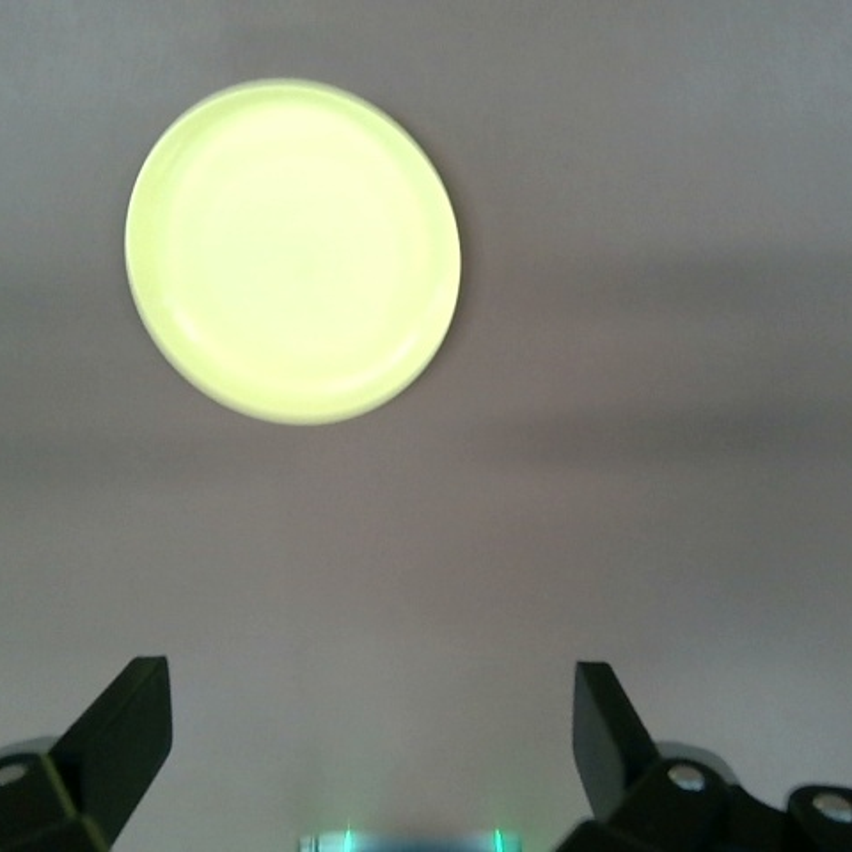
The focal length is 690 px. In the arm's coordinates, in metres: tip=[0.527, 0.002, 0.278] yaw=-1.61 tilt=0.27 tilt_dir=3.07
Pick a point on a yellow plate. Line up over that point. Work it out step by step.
Yellow plate: pixel (291, 244)
Going straight down, the gripper lands at: (406, 362)
Gap right in the picture ≈ -0.064 m
Gap up in the picture ≈ 0.069 m
Picture right, in the arm's axes = (cos(yaw), sin(yaw)) = (cos(-1.61), sin(-1.61)) = (-0.039, -0.999)
Picture up, in the arm's axes = (-sin(yaw), cos(yaw)) = (0.999, -0.039)
Move = gap right × picture right + gap up × picture up = -0.064 × (-0.039, -0.999) + 0.069 × (0.999, -0.039) = (0.071, 0.061) m
New position = tip + move = (0.527, 0.002) + (0.071, 0.061) = (0.598, 0.063) m
Distance to move = √(0.071² + 0.061²) = 0.094 m
Lined up before moving (within 0.02 m)? 0.094 ≥ 0.02, so no
